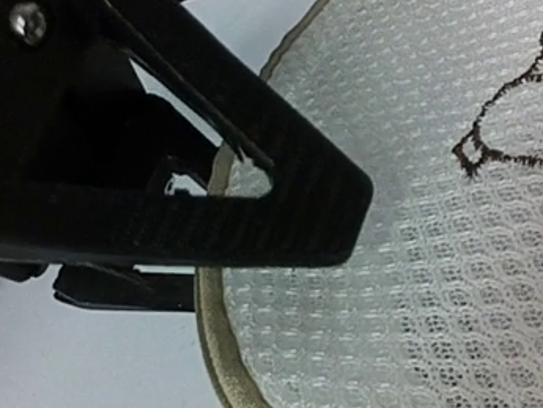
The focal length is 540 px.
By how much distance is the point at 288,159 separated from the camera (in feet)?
0.278

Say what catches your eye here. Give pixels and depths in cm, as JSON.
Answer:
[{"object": "laundry bag", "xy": [499, 284], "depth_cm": 7.4}]

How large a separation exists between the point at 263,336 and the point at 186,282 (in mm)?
61

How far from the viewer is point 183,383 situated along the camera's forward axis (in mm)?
286

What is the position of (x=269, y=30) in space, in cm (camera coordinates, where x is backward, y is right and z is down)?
(-39.1, -0.1, -12.9)

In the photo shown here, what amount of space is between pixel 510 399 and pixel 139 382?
0.886ft

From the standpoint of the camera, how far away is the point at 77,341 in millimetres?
337

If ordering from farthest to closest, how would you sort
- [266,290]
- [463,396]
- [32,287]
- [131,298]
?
[32,287], [131,298], [266,290], [463,396]

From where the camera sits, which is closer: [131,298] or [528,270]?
[528,270]

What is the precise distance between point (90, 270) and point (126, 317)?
0.191 m

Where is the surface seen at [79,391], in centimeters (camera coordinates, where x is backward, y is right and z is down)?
(-31.7, -12.2, 11.9)

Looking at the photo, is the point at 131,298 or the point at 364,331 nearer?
the point at 364,331

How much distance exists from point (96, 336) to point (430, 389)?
11.76 inches

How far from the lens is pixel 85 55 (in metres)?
0.090

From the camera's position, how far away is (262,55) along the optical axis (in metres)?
0.382

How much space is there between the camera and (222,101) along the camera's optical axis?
0.084 meters

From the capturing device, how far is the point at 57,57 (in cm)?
8.5

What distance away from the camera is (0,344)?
373mm
